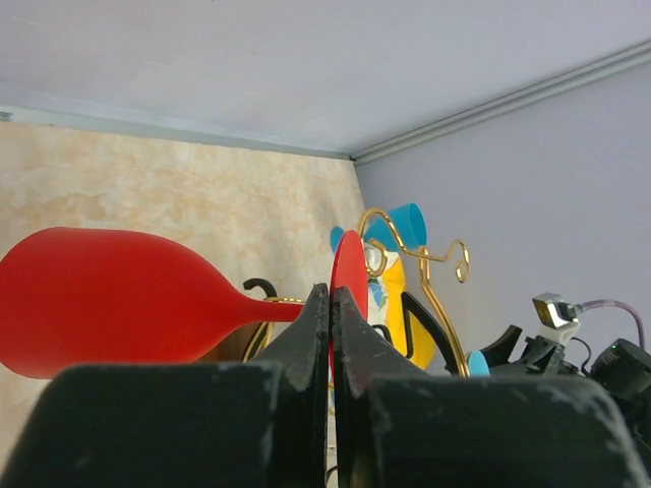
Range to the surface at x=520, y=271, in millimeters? 851 mm.
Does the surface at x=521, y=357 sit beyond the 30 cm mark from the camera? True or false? True.
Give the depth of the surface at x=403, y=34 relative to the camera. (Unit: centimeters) 45.1 cm.
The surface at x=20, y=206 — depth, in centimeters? 33.6 cm.
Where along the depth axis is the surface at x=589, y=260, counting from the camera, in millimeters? 784 mm.
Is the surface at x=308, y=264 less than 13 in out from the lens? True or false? False.
